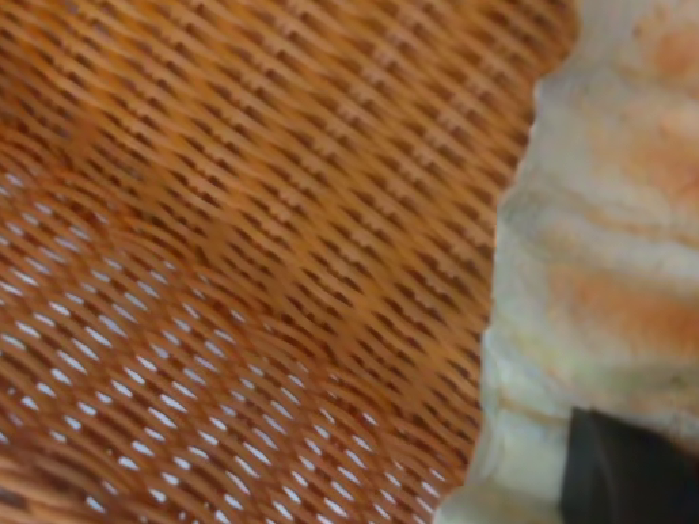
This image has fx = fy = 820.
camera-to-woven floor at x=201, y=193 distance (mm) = 232
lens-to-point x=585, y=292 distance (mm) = 110
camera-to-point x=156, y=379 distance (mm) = 207
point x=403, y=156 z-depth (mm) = 216
